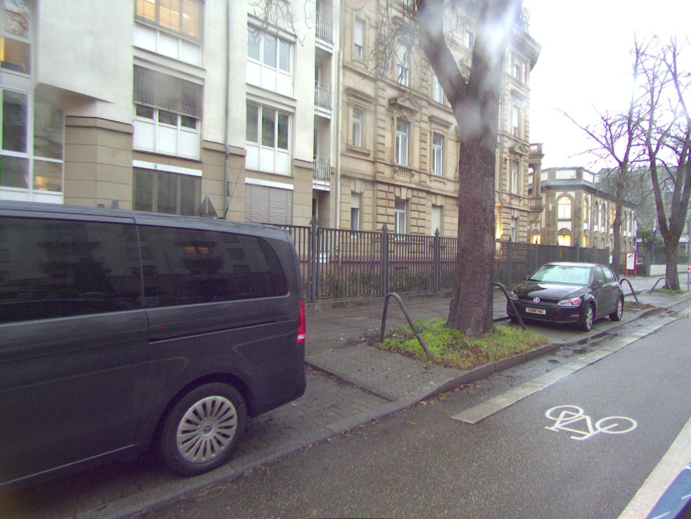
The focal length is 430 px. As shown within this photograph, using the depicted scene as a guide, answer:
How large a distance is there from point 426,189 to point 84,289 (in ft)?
69.4

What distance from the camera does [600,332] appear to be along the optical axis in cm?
914

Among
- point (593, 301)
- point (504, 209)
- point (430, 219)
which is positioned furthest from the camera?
point (504, 209)

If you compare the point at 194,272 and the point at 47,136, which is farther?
the point at 47,136

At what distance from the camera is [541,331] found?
28.6ft

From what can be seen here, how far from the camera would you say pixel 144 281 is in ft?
9.48

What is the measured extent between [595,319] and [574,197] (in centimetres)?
3445

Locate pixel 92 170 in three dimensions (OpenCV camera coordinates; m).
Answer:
(-7.15, -2.43, 12.27)

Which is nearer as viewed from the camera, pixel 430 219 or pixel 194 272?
pixel 194 272

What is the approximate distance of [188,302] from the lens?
3.02 meters

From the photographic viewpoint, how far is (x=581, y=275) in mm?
11641

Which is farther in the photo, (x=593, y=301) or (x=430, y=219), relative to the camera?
(x=430, y=219)

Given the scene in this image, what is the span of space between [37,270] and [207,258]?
1003 mm

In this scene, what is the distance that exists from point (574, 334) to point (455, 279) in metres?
3.35

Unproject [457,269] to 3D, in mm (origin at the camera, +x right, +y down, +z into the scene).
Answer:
(1934, 160, 7325)

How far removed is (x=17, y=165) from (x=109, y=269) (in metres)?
14.9

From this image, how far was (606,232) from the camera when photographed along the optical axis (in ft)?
145

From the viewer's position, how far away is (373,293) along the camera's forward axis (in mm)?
11673

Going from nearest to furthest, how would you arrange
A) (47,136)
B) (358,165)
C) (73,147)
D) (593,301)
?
(593,301) < (73,147) < (47,136) < (358,165)

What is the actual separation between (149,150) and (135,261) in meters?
12.1

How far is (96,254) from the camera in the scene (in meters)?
2.68

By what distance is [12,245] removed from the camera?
2.43 metres

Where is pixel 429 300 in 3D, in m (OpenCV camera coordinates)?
(2.53, 1.17, 12.77)
